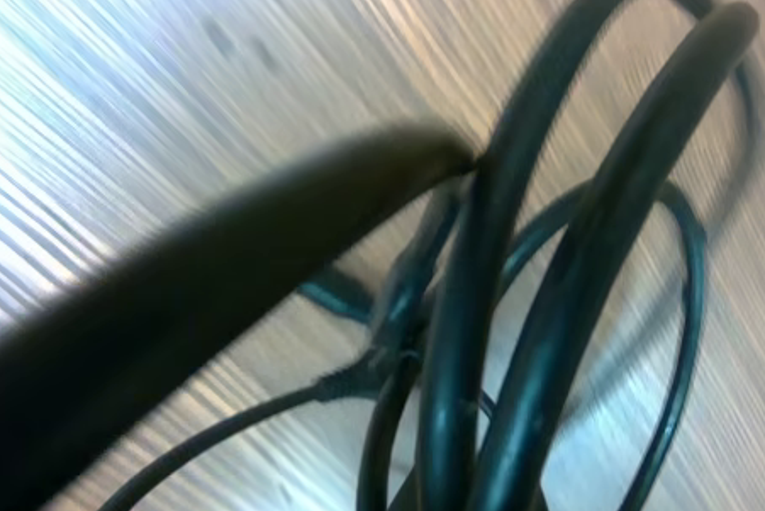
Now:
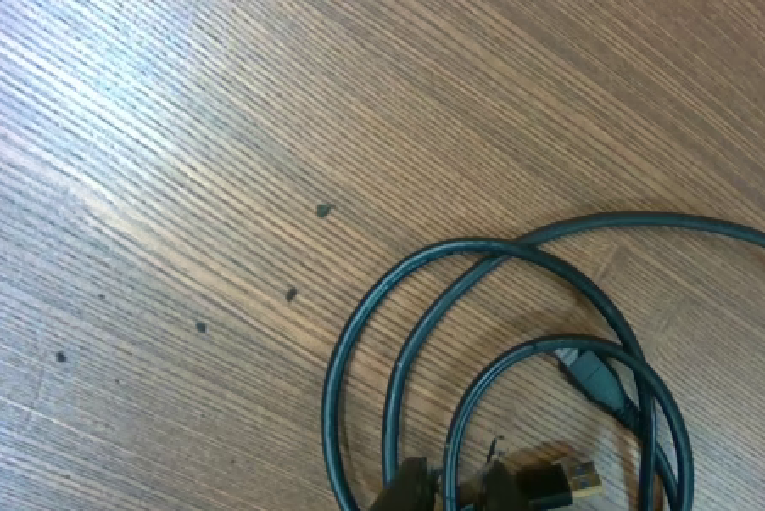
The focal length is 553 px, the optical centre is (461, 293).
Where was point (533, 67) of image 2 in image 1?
out of view
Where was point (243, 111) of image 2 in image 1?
out of view
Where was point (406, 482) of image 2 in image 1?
on the gripper
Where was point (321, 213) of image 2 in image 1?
out of view
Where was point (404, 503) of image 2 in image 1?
on the gripper
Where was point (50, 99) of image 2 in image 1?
out of view
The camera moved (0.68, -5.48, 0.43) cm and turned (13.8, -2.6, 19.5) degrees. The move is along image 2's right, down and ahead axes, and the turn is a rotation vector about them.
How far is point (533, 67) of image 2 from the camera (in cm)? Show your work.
Match in image 1: out of view, so can't triangulate
Depth ≈ 20.0 cm
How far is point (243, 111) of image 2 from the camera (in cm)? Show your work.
Match in image 1: out of view, so can't triangulate
Depth ≈ 17.8 cm
